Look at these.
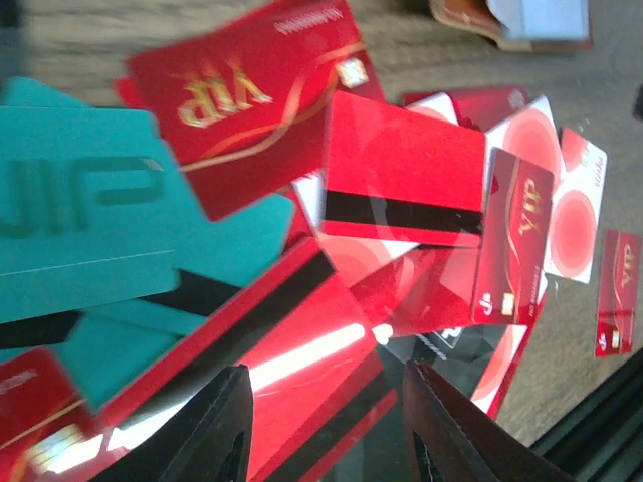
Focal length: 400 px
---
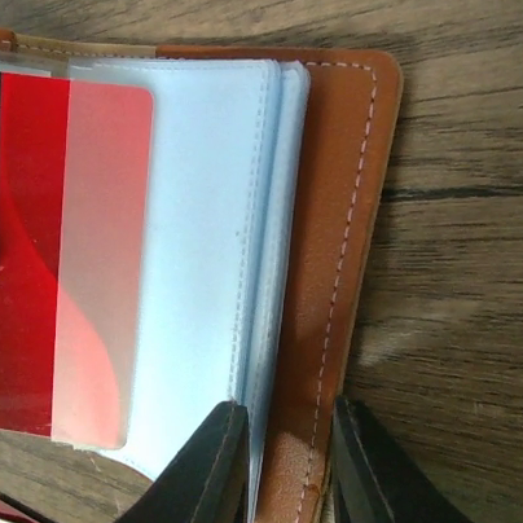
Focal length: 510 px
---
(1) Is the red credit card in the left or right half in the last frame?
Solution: left
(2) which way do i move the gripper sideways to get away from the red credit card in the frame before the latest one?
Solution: left
